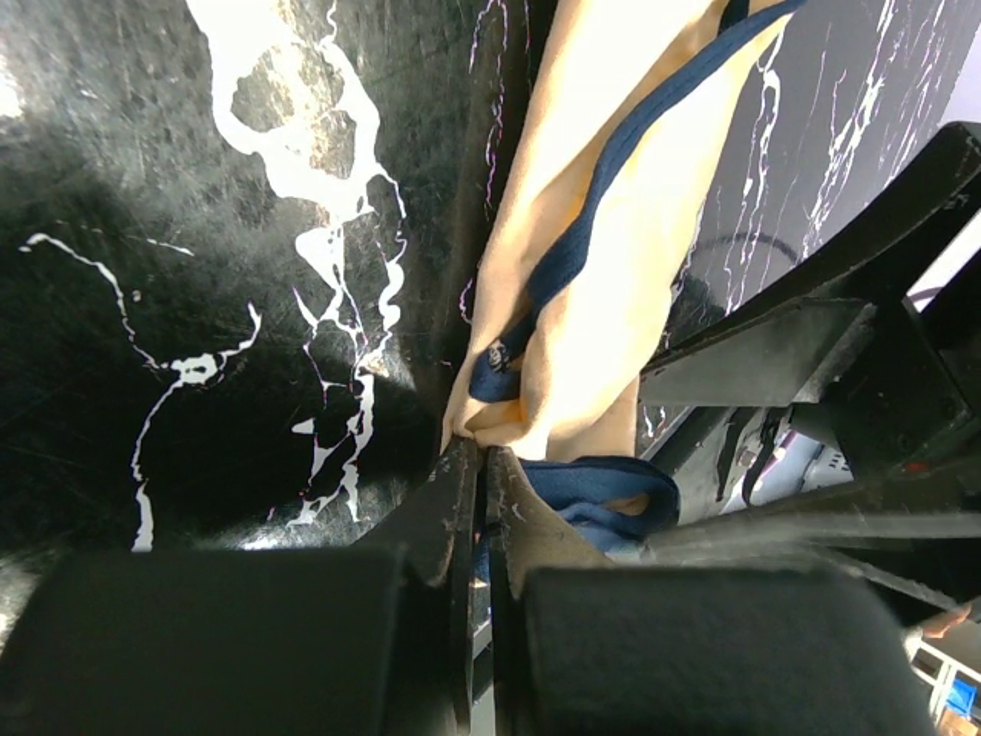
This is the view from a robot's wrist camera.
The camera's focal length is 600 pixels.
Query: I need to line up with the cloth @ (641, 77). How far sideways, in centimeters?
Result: right 3 cm
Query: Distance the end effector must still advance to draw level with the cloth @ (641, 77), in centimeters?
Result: 5 cm
